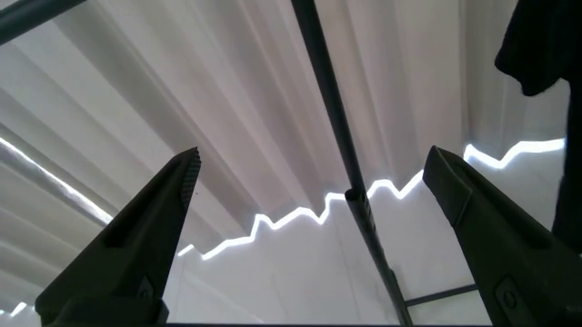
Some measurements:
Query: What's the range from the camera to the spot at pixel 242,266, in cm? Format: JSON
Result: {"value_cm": 127.1}
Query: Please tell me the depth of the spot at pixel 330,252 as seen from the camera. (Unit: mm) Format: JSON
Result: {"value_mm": 1176}
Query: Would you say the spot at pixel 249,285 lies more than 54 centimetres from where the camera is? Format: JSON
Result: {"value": true}
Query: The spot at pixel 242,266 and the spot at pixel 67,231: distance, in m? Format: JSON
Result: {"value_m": 0.797}
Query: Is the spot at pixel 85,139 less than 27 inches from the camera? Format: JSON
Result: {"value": false}
